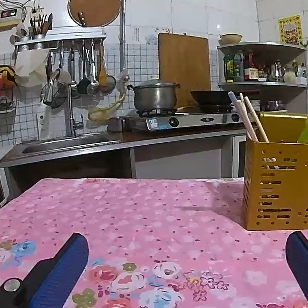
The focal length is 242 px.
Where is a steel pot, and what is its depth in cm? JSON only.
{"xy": [155, 96], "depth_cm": 127.0}
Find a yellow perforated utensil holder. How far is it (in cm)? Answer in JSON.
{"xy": [296, 184], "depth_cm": 31.3}
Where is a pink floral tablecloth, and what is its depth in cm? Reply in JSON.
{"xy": [170, 231], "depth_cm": 33.6}
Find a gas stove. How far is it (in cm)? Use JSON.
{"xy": [186, 120], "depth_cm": 125.6}
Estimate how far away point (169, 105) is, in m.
1.324
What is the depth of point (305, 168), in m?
0.305
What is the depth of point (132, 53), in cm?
150.7
